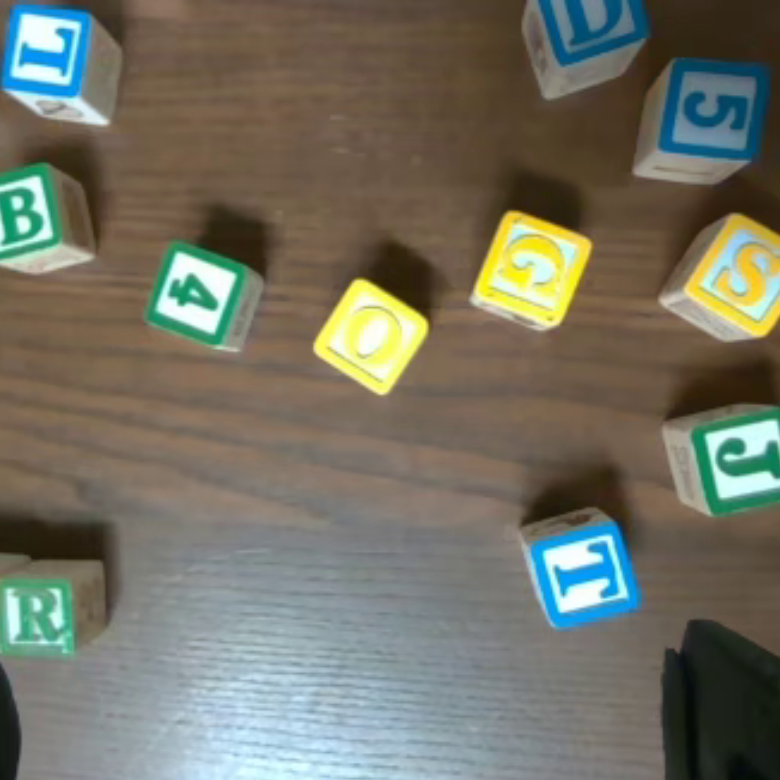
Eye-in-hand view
Starting a slow downward pan at the top of the picture, which would a viewer see before the other: the blue-lettered cube at (704, 106) or the yellow cube at (369, 338)?
Answer: the blue-lettered cube
Which way does the yellow cube at (369, 338) slide in the picture if it's pulled toward the blue-lettered cube at (704, 106), right or left?
Answer: right
With y measured upward from the image's bottom edge, is the y of the yellow cube at (369, 338) less than the y of the blue-lettered cube at (704, 106)?
Answer: yes
When the blue-lettered cube at (704, 106) is pulled away from the yellow cube at (369, 338), which side of the blue-lettered cube at (704, 106) goes last, right or left?
Answer: left
